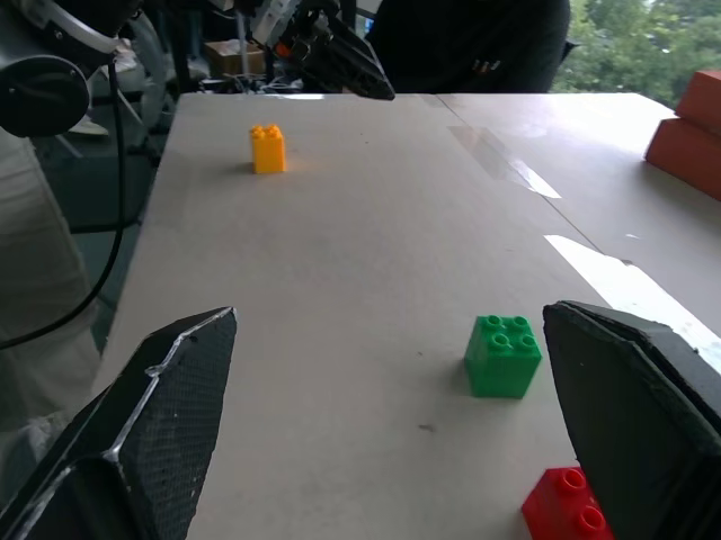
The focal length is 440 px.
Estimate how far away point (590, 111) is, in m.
0.706
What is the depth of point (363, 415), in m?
0.241
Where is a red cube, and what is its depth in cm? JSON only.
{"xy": [568, 506], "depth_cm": 17.2}
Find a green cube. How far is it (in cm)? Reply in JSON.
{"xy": [503, 354], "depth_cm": 23.4}
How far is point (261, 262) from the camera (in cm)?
34.5
